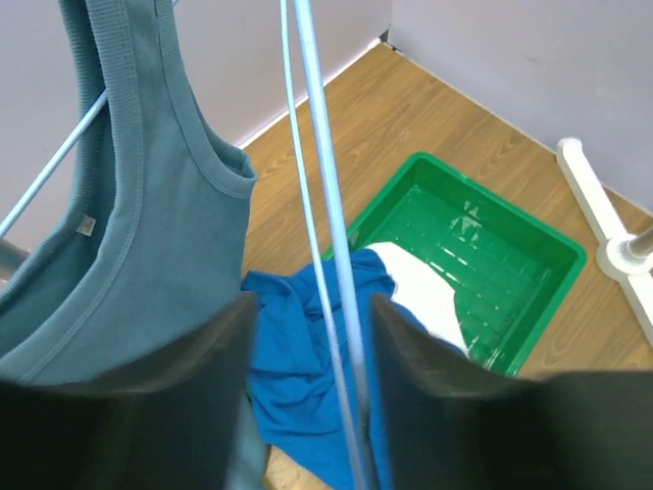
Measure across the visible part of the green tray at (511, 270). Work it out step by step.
Physical span ≈ 24.3 cm
Edges: (370, 205), (550, 318)
Apparent span = √((550 − 370)² + (318 − 205)²) = 213 px
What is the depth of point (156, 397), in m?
0.063
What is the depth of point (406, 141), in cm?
61.4
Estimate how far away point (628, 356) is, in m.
0.476
